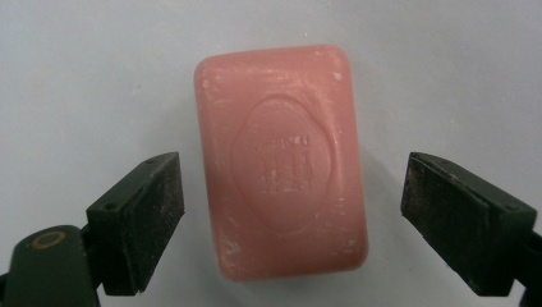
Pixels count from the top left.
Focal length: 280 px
(1) camera to point column 307, row 110 distance pls
Solution: 8.6 cm
(2) Compute the depth of point column 474, row 100 in camera coordinates.
Solution: 11.1 cm
(3) If I'm looking through this camera, how far away is point column 389, row 204?
Solution: 11.3 cm
(4) Point column 455, row 237: less than 14 cm from camera? (Y/N)
Solution: Y
(5) what depth is point column 115, row 232 at
Solution: 6.1 cm
(6) How far apart are point column 174, row 94 and point column 307, row 110 in real space, point to point?
Solution: 6.0 cm
